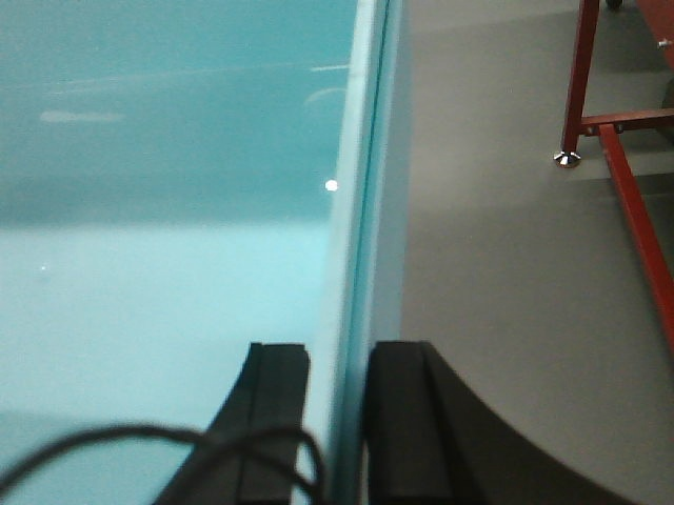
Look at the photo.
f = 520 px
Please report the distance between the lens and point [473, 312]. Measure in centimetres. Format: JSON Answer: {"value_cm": 139.6}
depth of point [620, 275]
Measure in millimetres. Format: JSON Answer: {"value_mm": 1368}
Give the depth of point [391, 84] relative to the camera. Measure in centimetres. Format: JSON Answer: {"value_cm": 17.4}
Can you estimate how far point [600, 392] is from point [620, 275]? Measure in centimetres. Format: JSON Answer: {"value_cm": 33.7}
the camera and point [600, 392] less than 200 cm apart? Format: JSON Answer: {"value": true}
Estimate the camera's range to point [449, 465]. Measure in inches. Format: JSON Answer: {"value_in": 3.1}
